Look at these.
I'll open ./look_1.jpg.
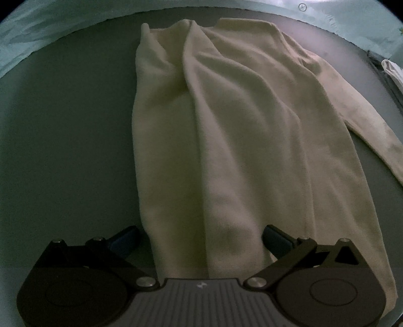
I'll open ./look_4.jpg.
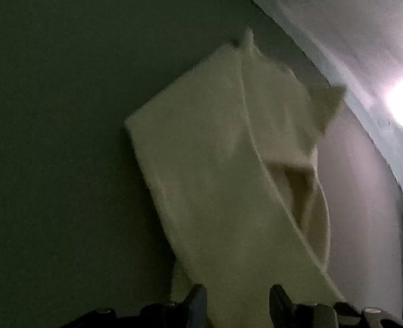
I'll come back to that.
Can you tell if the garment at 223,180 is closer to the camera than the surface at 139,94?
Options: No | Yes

Yes

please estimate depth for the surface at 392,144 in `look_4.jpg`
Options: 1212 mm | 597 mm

597 mm

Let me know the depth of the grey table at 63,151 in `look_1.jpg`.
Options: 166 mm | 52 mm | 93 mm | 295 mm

166 mm

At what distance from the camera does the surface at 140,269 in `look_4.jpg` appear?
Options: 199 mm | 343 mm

199 mm

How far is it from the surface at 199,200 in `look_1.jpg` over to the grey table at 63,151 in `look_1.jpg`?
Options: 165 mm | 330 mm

165 mm

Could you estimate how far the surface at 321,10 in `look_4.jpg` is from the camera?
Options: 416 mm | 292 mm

416 mm

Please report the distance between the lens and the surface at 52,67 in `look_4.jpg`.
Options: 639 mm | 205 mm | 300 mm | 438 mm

205 mm

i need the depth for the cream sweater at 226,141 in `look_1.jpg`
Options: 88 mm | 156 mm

156 mm

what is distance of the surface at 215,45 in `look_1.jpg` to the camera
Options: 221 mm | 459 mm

221 mm

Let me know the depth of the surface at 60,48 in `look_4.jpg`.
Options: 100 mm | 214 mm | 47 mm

214 mm

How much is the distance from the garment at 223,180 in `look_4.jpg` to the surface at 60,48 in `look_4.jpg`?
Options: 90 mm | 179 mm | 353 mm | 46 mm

179 mm

